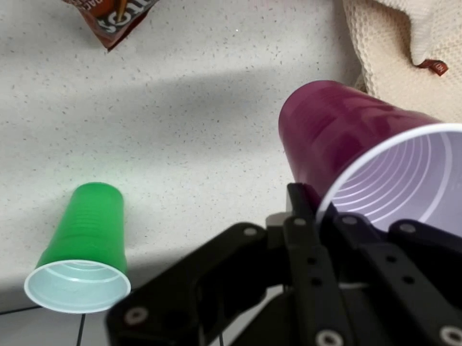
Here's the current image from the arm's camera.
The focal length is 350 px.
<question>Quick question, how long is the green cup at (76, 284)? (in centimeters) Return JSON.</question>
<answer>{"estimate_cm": 12.5}</answer>
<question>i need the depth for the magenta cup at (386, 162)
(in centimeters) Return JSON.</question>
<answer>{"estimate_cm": 20.9}</answer>
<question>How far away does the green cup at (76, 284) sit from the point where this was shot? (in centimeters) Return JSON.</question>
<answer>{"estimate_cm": 35.2}</answer>
